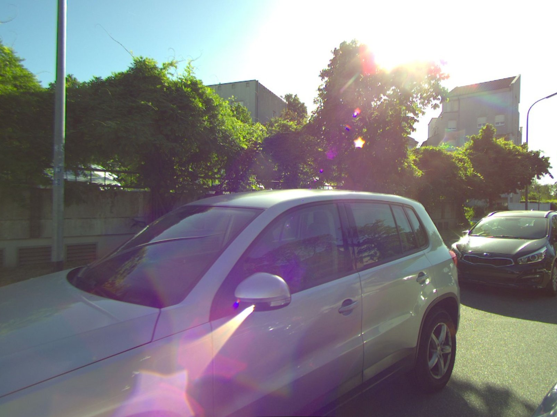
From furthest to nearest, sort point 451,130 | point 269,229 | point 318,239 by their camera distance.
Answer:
point 451,130 > point 318,239 > point 269,229

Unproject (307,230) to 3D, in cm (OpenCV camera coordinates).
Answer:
(33, 24, 383)

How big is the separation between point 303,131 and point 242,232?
922cm

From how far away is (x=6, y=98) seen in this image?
6526 millimetres

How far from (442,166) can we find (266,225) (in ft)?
56.6

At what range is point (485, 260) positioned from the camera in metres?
6.12

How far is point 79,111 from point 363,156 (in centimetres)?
844

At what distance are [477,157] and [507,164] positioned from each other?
5.47 feet

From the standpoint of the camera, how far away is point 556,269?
5.71m

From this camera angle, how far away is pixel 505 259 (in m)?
6.00

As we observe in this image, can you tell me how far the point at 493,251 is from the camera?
5880mm

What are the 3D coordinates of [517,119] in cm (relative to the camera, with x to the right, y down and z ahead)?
(3131, -1124, 4371)

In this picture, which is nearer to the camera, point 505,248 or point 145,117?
point 505,248

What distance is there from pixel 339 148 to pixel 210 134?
5.04 m

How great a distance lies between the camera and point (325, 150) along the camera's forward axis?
1325 centimetres

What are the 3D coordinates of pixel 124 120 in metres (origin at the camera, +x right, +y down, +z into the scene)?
(-3.05, -1.68, 7.01)

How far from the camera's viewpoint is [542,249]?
226 inches

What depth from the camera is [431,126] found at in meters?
61.1

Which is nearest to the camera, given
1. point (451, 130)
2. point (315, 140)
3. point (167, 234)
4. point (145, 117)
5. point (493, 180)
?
point (167, 234)

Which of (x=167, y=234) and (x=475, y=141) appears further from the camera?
(x=475, y=141)

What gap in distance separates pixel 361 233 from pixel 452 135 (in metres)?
51.2

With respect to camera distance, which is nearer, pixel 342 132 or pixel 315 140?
pixel 315 140

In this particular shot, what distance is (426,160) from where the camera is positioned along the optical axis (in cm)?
1768
